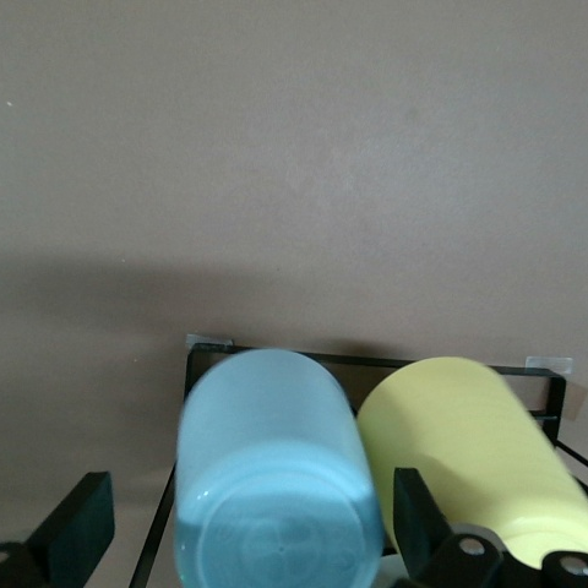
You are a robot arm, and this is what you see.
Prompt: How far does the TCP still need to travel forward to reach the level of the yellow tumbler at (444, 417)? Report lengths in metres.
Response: 0.018 metres

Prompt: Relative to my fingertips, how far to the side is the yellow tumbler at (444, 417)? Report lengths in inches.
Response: Right by 2.8 inches

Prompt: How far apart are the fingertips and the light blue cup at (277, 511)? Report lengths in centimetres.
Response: 2.6 centimetres

